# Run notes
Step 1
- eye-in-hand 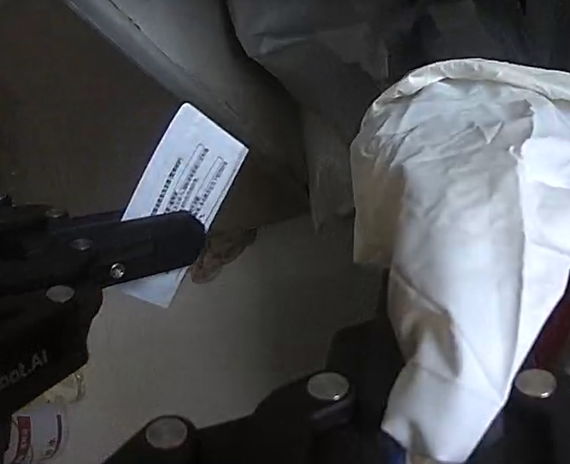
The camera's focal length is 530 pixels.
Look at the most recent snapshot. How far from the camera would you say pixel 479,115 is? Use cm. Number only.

10.1

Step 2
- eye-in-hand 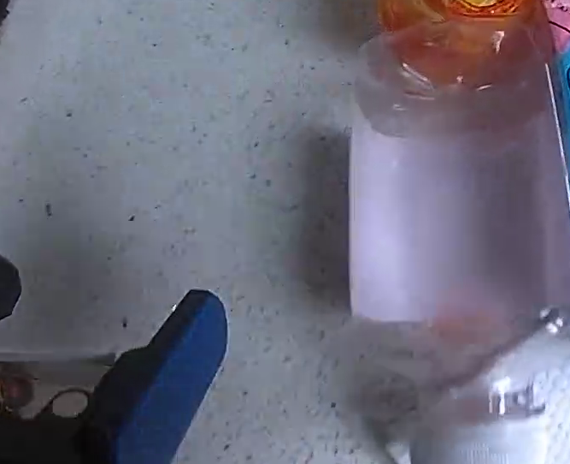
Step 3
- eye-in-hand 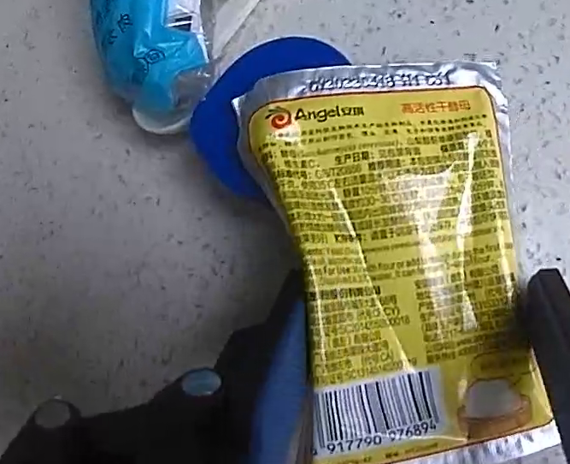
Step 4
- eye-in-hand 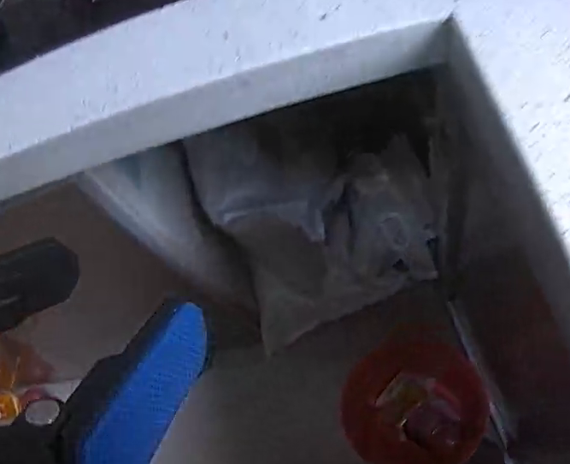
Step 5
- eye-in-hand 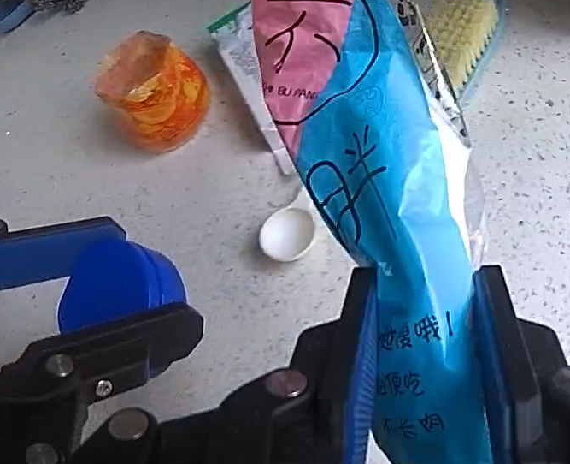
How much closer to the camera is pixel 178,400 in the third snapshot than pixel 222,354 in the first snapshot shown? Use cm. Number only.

90.9

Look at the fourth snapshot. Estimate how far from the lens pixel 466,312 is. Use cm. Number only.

83.9

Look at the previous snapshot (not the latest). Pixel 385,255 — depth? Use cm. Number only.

88.0

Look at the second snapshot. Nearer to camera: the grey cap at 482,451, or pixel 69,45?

grey cap at 482,451

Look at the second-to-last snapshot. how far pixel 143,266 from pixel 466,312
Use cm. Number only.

53.3

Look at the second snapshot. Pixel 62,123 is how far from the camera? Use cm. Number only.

26.1

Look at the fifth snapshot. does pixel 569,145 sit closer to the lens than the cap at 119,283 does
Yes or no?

no

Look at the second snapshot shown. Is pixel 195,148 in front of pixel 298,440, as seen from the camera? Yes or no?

no

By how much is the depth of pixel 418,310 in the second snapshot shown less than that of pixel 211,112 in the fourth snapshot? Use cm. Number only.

19.0

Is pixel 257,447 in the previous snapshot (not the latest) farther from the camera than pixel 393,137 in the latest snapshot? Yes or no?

yes

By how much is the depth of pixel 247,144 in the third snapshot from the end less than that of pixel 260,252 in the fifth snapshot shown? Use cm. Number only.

16.4

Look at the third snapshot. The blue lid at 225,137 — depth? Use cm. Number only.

12.9

